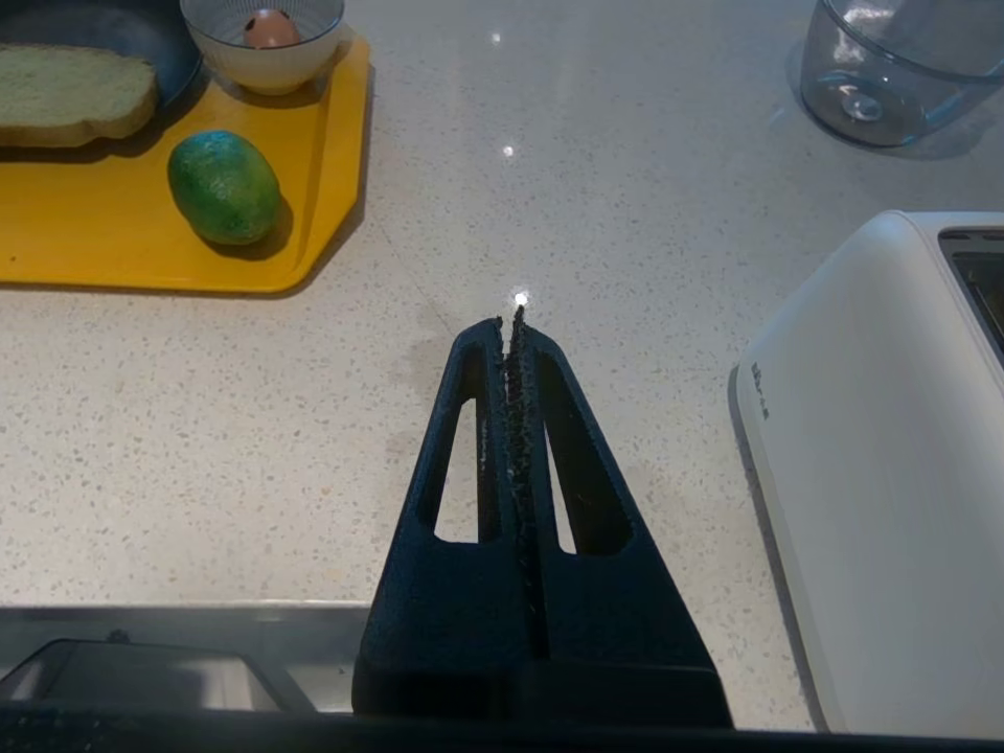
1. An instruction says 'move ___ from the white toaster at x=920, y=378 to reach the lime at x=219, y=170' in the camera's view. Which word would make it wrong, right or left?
right
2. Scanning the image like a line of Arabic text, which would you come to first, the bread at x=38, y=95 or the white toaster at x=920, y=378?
the white toaster
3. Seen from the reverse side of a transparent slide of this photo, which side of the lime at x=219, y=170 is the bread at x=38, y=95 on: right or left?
right
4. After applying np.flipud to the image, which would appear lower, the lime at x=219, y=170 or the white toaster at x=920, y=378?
the lime
